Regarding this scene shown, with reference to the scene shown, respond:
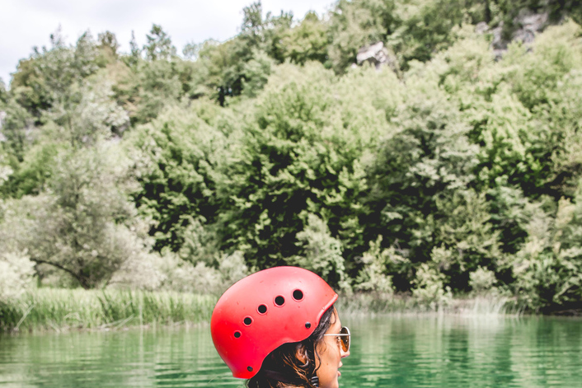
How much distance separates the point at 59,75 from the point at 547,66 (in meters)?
30.8

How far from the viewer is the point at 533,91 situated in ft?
130

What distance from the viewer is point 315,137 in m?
38.0

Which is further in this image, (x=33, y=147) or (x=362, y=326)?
(x=33, y=147)

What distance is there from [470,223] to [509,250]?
354cm

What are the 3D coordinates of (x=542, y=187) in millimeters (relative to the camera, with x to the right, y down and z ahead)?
(14632, -385, 35019)

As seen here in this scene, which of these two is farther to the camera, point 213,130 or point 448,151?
point 213,130

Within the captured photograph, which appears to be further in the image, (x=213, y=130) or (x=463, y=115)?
(x=213, y=130)

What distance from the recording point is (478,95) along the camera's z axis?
1567 inches

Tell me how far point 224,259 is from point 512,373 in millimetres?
26526

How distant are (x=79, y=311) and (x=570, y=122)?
2867 centimetres

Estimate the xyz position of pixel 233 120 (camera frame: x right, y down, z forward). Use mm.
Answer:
(-4731, -6056, 49336)

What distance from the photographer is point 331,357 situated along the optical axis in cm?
211

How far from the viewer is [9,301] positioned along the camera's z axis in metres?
16.7

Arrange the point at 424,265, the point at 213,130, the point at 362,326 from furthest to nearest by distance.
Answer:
the point at 213,130, the point at 424,265, the point at 362,326

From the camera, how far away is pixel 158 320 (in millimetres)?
18474

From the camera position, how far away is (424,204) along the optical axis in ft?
116

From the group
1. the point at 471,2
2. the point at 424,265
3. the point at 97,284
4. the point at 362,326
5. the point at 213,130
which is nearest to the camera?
the point at 362,326

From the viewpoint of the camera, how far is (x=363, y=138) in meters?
37.7

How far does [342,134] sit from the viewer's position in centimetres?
3763

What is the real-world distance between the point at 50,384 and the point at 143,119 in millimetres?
58188

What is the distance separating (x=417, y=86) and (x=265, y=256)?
1484 cm

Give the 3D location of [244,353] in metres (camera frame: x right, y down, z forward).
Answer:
(-0.16, 0.56, 2.09)
